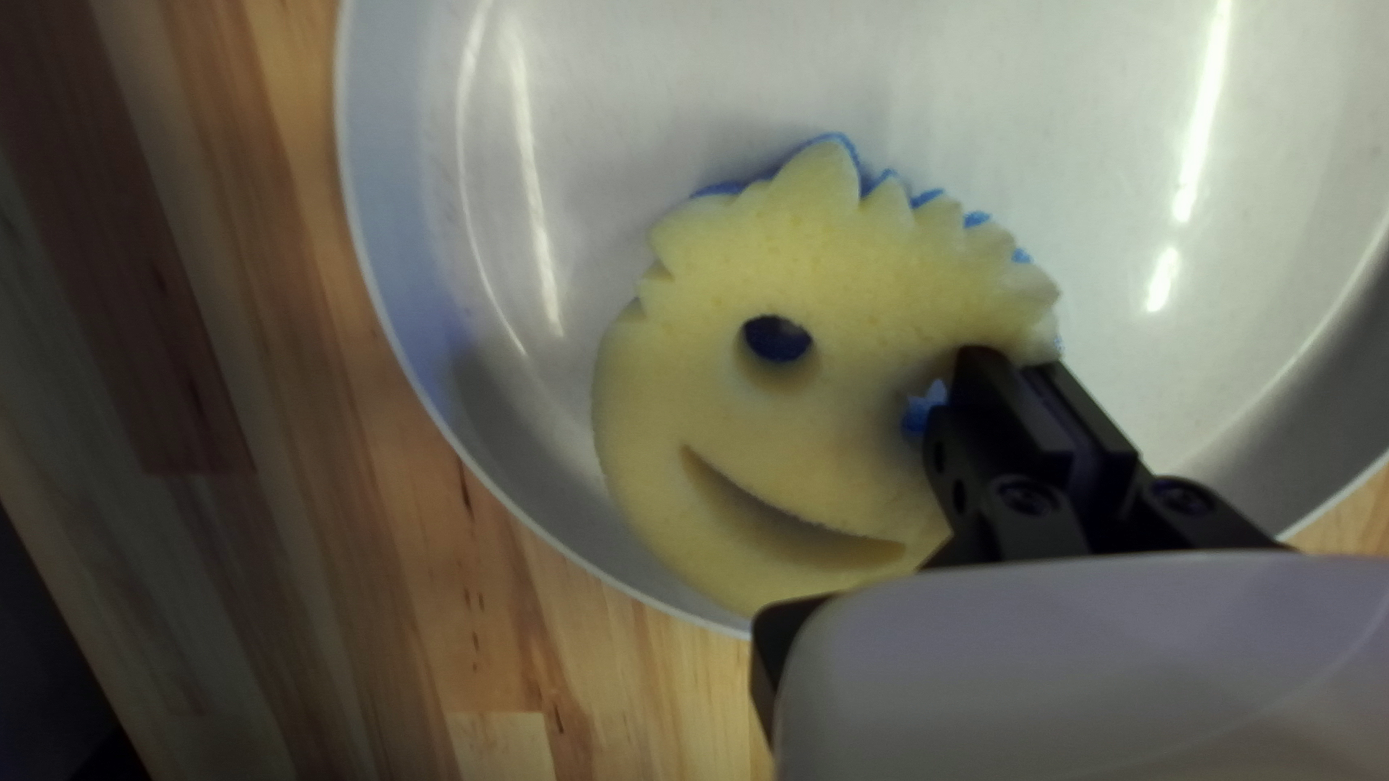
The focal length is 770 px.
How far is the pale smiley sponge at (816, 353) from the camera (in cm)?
16.7
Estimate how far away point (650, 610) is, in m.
0.24
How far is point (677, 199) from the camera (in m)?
0.18
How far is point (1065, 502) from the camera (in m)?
0.11
